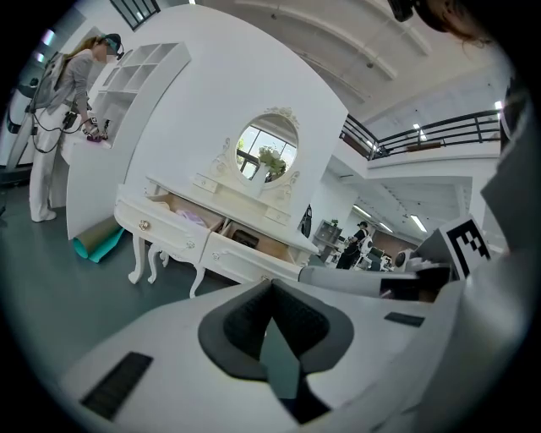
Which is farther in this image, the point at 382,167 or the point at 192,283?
the point at 382,167

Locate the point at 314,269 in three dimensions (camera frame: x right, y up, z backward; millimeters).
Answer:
(41, -50, -105)

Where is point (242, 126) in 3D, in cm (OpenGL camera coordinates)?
(-19.8, 65.1, -83.6)

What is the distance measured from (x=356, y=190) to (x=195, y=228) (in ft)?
16.341

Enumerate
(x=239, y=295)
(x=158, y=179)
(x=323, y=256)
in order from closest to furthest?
(x=239, y=295) < (x=158, y=179) < (x=323, y=256)

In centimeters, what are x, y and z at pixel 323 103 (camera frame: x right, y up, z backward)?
(48.0, 96.5, -86.3)

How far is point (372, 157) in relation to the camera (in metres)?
2.679

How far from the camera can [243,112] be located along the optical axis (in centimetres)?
82.0

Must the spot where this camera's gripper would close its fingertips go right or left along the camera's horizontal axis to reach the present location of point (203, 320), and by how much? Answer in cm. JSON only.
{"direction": "left", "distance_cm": 4.3}

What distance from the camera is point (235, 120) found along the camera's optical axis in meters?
0.827

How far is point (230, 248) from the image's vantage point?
1.164 ft

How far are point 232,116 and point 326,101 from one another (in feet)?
2.745

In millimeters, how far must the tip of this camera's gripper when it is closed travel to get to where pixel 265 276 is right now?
276

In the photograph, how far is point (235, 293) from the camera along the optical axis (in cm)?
8.7

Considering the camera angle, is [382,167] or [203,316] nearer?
[203,316]

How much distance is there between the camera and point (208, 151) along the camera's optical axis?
0.849 metres

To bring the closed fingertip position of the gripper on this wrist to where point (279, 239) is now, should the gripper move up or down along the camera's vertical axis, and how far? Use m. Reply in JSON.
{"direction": "down", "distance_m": 0.066}

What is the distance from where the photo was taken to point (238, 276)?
35.7 centimetres

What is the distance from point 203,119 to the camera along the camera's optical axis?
2.656 feet

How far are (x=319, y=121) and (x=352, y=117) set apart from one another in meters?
2.729

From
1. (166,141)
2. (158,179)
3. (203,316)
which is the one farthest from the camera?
(166,141)

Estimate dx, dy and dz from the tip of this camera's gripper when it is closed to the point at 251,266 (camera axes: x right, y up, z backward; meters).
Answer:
(-0.058, -0.104, -0.247)

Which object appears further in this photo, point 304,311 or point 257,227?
point 257,227

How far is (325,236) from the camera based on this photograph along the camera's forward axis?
3.840m

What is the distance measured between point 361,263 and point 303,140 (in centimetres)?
621.9

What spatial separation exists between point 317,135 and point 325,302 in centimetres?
115.5

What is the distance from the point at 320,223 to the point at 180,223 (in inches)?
159.30
